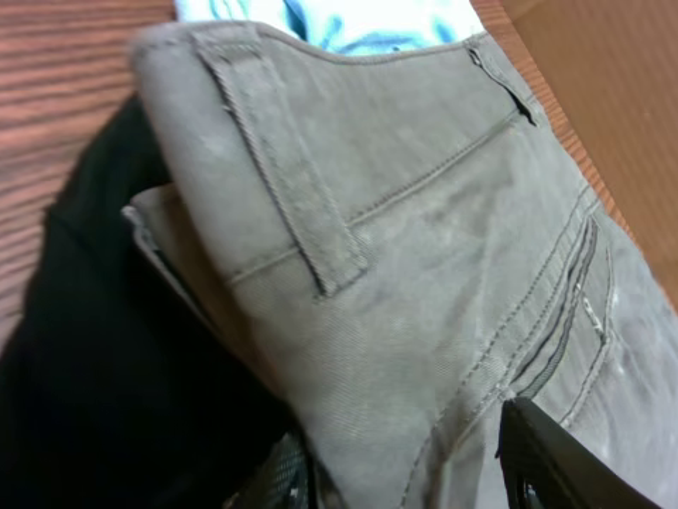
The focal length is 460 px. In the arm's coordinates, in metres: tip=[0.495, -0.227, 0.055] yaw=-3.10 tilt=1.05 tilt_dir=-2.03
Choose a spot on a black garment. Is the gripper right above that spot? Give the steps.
Black garment: pixel (125, 419)
Where the gripper would land: (384, 423)
Gap right in the picture ~ -0.044 m
Gap up in the picture ~ 0.001 m
Picture right, in the arm's axes = (cos(yaw), sin(yaw)) = (cos(-3.10), sin(-3.10)) = (-0.999, -0.042)
Picture up, in the arm's axes = (-sin(yaw), cos(yaw)) = (0.042, -0.999)
Move = gap right * picture right + gap up * picture up = -0.044 * (-0.999, -0.042) + 0.001 * (0.042, -0.999) = (0.044, 0.001) m
New position = tip + move = (0.495, -0.227) + (0.044, 0.001) = (0.539, -0.226) m
Length of the move = sqrt(0.044**2 + 0.001**2) = 0.044 m
Lined up (within 0.02 m)? 0.044 >= 0.02, so no
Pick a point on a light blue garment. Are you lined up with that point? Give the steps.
Light blue garment: pixel (353, 27)
Where the gripper would land: (384, 423)
Gap right in the picture ~ -0.006 m
Gap up in the picture ~ 0.134 m
Picture right, in the arm's axes = (cos(yaw), sin(yaw)) = (cos(-3.10), sin(-3.10)) = (-0.999, -0.042)
Picture up, in the arm's axes = (-sin(yaw), cos(yaw)) = (0.042, -0.999)
Move = gap right * picture right + gap up * picture up = -0.006 * (-0.999, -0.042) + 0.134 * (0.042, -0.999) = (0.012, -0.134) m
New position = tip + move = (0.495, -0.227) + (0.012, -0.134) = (0.507, -0.361) m
Length of the move = sqrt(0.012**2 + (-0.134)**2) = 0.135 m
Lined up (within 0.02 m)? 0.135 >= 0.02, so no
